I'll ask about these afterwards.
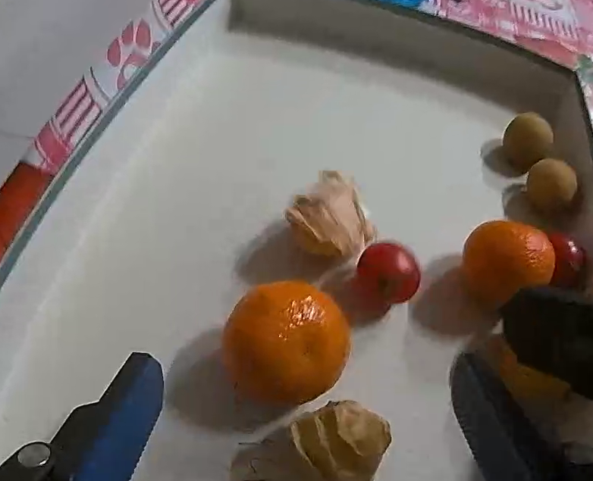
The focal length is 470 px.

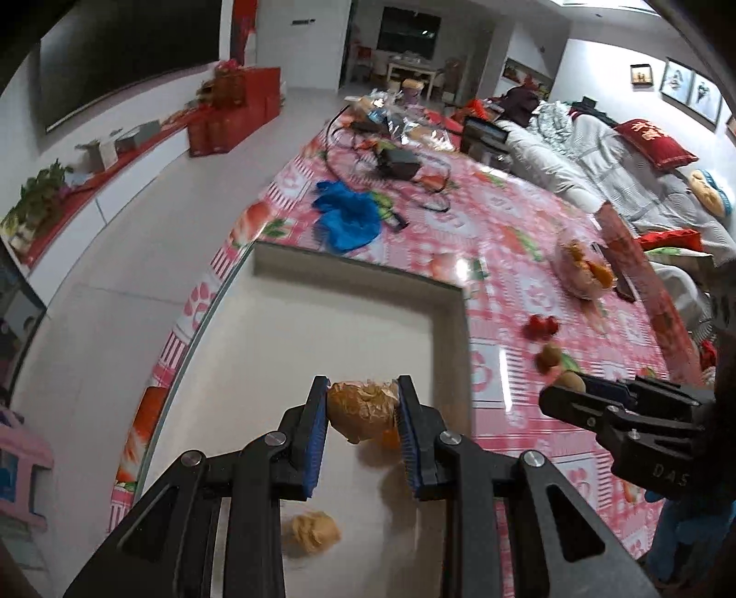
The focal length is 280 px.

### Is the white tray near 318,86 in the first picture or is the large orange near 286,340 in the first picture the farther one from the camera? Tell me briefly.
It would be the white tray.

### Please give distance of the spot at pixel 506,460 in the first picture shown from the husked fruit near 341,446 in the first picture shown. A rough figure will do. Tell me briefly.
It's about 5 centimetres.

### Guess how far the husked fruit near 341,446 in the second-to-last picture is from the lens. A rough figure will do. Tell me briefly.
I'd estimate 12 centimetres.

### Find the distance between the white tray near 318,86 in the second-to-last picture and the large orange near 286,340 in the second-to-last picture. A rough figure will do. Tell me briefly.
Straight line: 15 centimetres.

